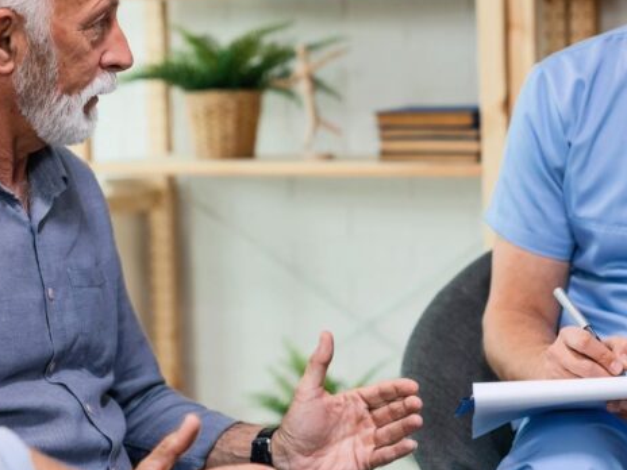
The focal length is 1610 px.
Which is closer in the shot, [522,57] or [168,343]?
[522,57]

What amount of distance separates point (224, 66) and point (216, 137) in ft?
0.50

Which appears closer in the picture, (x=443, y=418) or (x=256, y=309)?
(x=443, y=418)

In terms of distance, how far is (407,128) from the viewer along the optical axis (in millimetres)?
3350

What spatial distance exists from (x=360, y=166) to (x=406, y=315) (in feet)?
1.64

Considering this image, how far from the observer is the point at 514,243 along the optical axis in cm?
222

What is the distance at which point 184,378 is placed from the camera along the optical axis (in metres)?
3.98

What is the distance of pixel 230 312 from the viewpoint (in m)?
3.91

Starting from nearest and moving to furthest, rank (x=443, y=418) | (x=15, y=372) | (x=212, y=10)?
(x=15, y=372) → (x=443, y=418) → (x=212, y=10)

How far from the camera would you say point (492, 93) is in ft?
10.3

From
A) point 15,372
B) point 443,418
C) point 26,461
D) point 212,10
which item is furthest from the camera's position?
point 212,10

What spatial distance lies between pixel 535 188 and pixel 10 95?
766mm

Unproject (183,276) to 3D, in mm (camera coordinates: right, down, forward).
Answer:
(-321, 101, 3957)

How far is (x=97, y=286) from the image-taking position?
6.16ft

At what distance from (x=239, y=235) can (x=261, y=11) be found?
21.2 inches

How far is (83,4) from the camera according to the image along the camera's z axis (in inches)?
72.4

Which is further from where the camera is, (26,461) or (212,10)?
(212,10)

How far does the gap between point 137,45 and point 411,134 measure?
35.5 inches

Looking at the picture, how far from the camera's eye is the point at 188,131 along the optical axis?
154 inches

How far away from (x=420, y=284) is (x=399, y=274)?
58 mm

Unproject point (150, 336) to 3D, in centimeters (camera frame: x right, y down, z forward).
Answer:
(-39, 25, 389)

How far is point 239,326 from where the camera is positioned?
12.8ft

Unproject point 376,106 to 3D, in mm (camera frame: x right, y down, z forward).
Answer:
(142, -292, 3643)
